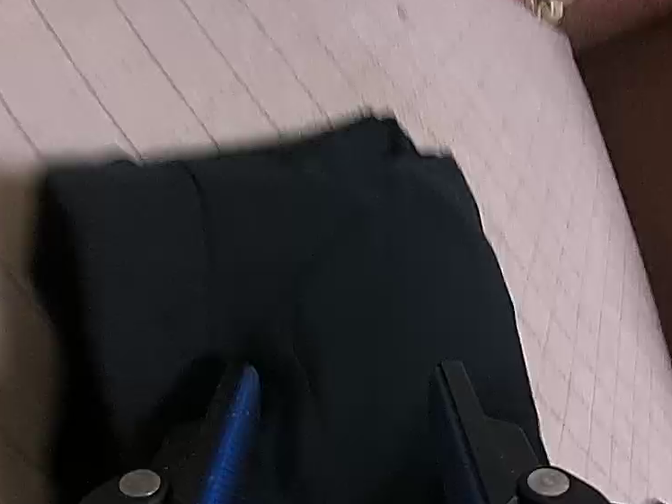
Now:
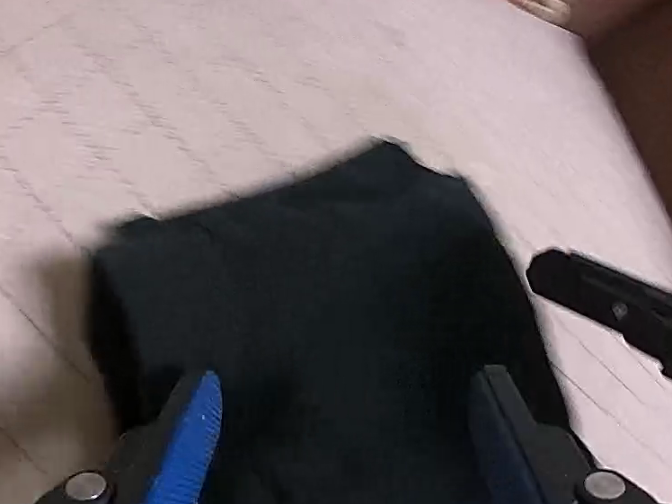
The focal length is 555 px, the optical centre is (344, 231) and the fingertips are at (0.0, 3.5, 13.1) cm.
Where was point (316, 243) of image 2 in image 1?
[300, 211]
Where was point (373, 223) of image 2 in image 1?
[359, 198]
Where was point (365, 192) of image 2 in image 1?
[355, 165]
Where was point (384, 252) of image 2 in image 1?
[369, 230]
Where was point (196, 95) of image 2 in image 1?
[196, 39]
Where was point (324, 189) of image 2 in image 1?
[314, 156]
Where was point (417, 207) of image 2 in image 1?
[405, 188]
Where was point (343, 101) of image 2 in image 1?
[342, 68]
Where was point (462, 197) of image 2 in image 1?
[451, 184]
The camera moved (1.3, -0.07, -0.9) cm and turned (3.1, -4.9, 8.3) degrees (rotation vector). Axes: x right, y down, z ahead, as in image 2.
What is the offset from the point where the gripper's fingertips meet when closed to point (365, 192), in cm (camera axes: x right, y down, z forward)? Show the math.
Match in image 1: (355, 165)
Lens distortion: small
Corrected for the turn = (355, 165) rotated by (-3.1, 4.9, -8.3) degrees = (395, 191)
Shift in x = 395 - 365 = 30 px
Pixels from centre = 395 - 344 = 51 px
Depth = (focal length · move right - pixels from centre · move ahead) / shift = (555 · 1.3 - 51 · (-0.9)) / 30 = (721.5 - (-45.9)) / 30 = 767.4 / 30 = 25.6 cm
Right of the camera = (x - centre x) · depth / focal length = (365 - 344) · 25.6 / 555 = 1.0 cm
Down from the camera = (y - centre y) · depth / focal length = (192 - 231) · 25.6 / 555 = -1.8 cm
Offset = (right, down, depth) - fingertips = (1.0, -1.8, 25.6) - (0.0, 3.5, 13.1) = (1.0, -5.3, 12.5) cm
Between the fingers? no
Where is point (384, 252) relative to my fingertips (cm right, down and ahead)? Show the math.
Match in image 1: (369, 230)
Lens distortion: small
Corrected for the turn = (369, 230) rotated by (-3.1, 4.9, -8.3) degrees = (419, 253)
Shift in x = 419 - 384 = 35 px
Pixels from centre = 419 - 344 = 75 px
Depth = (focal length · move right - pixels from centre · move ahead) / shift = (555 · 1.3 - 75 · (-0.9)) / 35 = (721.5 - (-67.5)) / 35 = 789 / 35 = 22.5 cm
Right of the camera = (x - centre x) · depth / focal length = (384 - 344) · 22.5 / 555 = 1.6 cm
Down from the camera = (y - centre y) · depth / focal length = (252 - 231) · 22.5 / 555 = 0.9 cm
Offset = (right, down, depth) - fingertips = (1.6, 0.9, 22.5) - (0.0, 3.5, 13.1) = (1.6, -2.6, 9.4) cm
Between the fingers? no
